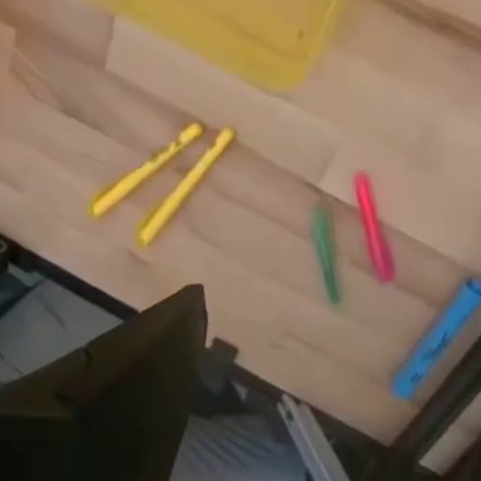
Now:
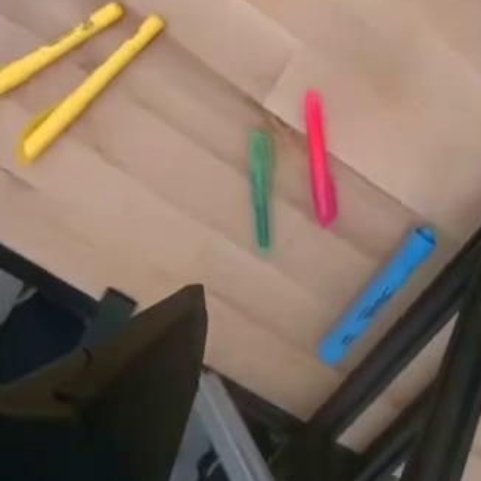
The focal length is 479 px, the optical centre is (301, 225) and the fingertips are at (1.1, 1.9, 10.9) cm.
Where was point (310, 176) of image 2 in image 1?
[367, 241]
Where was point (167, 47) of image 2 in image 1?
[239, 151]
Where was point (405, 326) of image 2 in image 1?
[466, 366]
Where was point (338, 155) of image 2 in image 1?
[389, 223]
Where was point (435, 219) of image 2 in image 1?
out of view
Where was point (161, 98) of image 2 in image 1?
[239, 189]
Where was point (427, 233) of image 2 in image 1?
[476, 287]
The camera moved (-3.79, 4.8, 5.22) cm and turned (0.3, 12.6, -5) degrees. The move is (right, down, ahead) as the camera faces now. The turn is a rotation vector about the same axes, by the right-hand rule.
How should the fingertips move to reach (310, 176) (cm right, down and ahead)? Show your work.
In image 1: (367, 241)
Lens distortion: small
Without the rotation = (367, 241) rotated by (-0.3, -12.6, 5) degrees = (260, 244)
Parallax in y = 244 − 176 = 68 px
Pixels from centre = 244 − 225 = 19 px
Depth = (focal length × move down − pixels from centre × move ahead) ÷ parallax = (479 × 4.8 − 19 × 5.22) ÷ 68 = (2299.2 − 99.18) ÷ 68 = 2200.02 ÷ 68 = 32.4 cm
Right of the camera = (x − centre x) × depth ÷ focal length = (310 − 301) × 32.4 ÷ 479 = 0.6 cm
Down from the camera = (y − centre y) × depth ÷ focal length = (176 − 225) × 32.4 ÷ 479 = -3.3 cm
From the fingertips = (right, down, depth) − fingertips = (0.6, -3.3, 32.4) − (1.1, 1.9, 10.9) = (-0.5, -5.2, 21.5) cm
Between the fingers? no
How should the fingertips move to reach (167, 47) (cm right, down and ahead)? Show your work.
In image 1: (239, 151)
Lens distortion: small
Without the rotation = (239, 151) rotated by (-0.3, -12.6, 5) degrees = (134, 140)
Parallax in y = 140 − 47 = 93 px
Pixels from centre = 140 − 225 = -85 px
Depth = (focal length × move down − pixels from centre × move ahead) ÷ parallax = (479 × 4.8 − (-85) × 5.22) ÷ 93 = (2299.2 − (-443.7)) ÷ 93 = 2742.9 ÷ 93 = 29.5 cm
Right of the camera = (x − centre x) × depth ÷ focal length = (167 − 301) × 29.5 ÷ 479 = -8.3 cm
Down from the camera = (y − centre y) × depth ÷ focal length = (47 − 225) × 29.5 ÷ 479 = -11.0 cm
From the fingertips = (right, down, depth) − fingertips = (-8.3, -11.0, 29.5) − (1.1, 1.9, 10.9) = (-9.4, -12.9, 18.6) cm
Between the fingers? no
